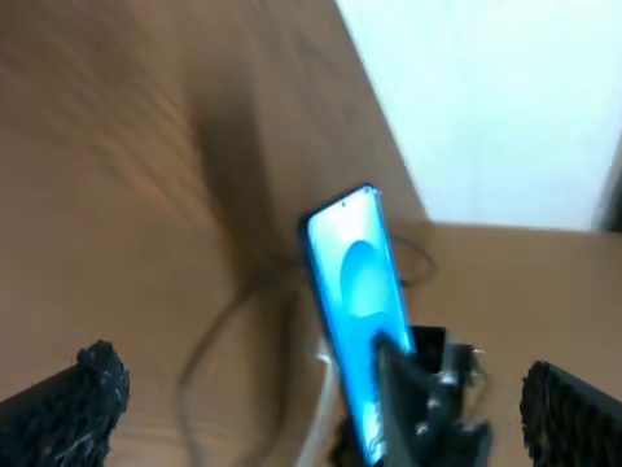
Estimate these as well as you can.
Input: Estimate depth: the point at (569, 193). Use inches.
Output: 31.5 inches
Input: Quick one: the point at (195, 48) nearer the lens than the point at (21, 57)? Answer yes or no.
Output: no
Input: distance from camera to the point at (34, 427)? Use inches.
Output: 2.8 inches
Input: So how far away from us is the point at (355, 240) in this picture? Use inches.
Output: 9.2 inches
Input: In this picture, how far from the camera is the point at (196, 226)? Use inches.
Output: 14.1 inches
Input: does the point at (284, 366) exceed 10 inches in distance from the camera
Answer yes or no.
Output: yes
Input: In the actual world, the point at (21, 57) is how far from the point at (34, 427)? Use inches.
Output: 9.1 inches
